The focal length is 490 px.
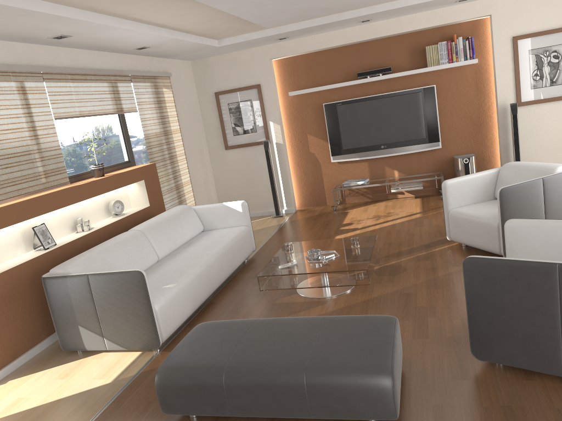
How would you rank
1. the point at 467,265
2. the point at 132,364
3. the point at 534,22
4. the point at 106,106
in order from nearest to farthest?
1. the point at 467,265
2. the point at 132,364
3. the point at 106,106
4. the point at 534,22

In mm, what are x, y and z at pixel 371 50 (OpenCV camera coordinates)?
(1291, -2274, 6917)

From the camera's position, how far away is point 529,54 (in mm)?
6190

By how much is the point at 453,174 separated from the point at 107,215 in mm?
4736

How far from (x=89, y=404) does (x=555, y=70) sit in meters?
6.36

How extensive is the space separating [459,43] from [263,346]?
17.7 feet

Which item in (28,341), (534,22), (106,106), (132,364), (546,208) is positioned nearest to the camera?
(132,364)

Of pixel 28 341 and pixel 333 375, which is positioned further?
pixel 28 341

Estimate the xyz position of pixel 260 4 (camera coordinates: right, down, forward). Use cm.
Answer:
(-18, -183, 430)

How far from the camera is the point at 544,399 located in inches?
93.7

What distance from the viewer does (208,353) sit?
8.82ft

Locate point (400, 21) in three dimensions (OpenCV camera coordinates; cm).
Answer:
(159, -252, 650)

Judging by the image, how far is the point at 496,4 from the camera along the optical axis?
6161mm

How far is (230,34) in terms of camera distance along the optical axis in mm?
6142

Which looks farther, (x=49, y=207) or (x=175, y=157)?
(x=175, y=157)

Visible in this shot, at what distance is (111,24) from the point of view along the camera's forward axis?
416 cm

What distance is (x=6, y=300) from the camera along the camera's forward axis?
370 cm

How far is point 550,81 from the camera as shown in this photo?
6.20m

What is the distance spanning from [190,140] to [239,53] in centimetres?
146

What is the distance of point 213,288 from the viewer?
4.41 m

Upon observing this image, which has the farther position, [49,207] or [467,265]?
[49,207]

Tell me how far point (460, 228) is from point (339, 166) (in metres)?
3.10

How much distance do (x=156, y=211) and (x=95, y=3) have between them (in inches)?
106
